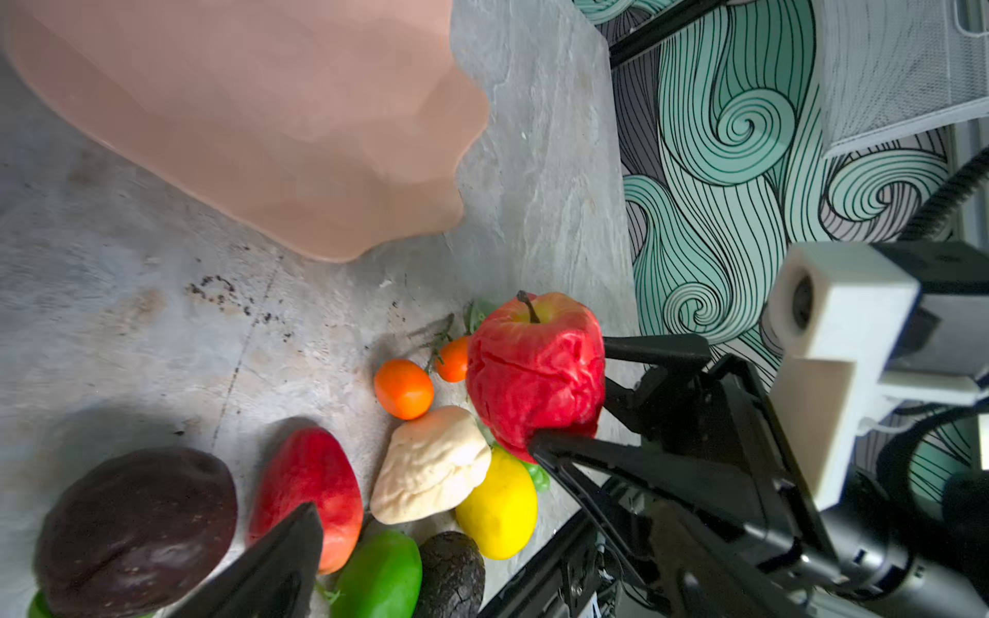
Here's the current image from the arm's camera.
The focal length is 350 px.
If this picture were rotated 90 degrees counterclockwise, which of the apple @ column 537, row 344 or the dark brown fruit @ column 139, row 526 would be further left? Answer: the apple
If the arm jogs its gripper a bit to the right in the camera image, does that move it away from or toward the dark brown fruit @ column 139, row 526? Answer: away from
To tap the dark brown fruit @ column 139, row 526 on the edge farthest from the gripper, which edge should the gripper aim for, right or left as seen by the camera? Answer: left
